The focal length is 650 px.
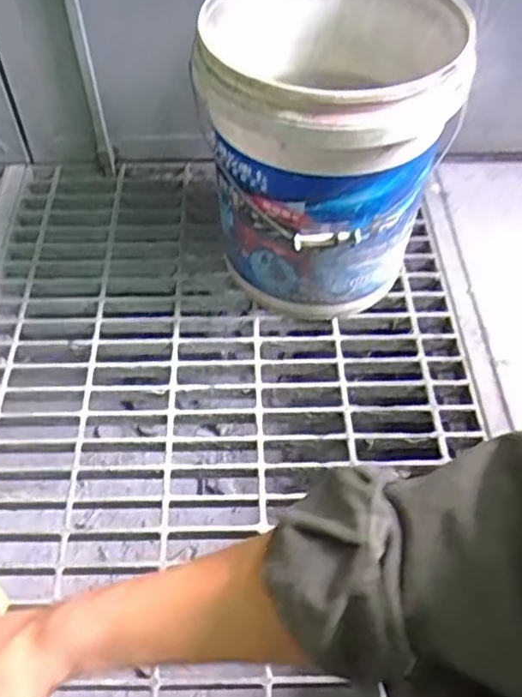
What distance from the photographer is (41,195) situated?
1.076 meters

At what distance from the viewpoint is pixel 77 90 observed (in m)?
0.996

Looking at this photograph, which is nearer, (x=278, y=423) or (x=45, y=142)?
(x=278, y=423)

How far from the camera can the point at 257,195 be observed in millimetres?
767

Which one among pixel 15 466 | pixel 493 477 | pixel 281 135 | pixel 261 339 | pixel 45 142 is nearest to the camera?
pixel 493 477

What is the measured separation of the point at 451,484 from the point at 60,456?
0.599 m

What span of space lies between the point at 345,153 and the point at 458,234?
1.453ft

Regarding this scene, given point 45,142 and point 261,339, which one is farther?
point 45,142

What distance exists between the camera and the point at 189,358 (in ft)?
2.905

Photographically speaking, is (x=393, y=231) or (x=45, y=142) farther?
(x=45, y=142)

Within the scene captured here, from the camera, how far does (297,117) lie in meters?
0.646

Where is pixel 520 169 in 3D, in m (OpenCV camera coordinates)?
(0.394, -0.272, 0.994)

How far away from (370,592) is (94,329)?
68.4 centimetres

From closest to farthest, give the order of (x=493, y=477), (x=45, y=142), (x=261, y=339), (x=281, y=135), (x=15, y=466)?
(x=493, y=477) → (x=281, y=135) → (x=15, y=466) → (x=261, y=339) → (x=45, y=142)

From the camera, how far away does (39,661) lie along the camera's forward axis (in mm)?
317

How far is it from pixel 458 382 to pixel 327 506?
57.7cm

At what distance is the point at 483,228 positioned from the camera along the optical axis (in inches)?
41.06

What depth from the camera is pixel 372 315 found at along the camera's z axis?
2.994 ft

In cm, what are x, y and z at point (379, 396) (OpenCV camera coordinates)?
(15.2, 6.2, 84.3)

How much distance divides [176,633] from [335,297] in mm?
614

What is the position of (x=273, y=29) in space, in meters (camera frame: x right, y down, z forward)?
(0.016, -0.437, 0.886)

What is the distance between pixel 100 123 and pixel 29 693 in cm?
91.5

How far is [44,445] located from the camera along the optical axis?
801 mm
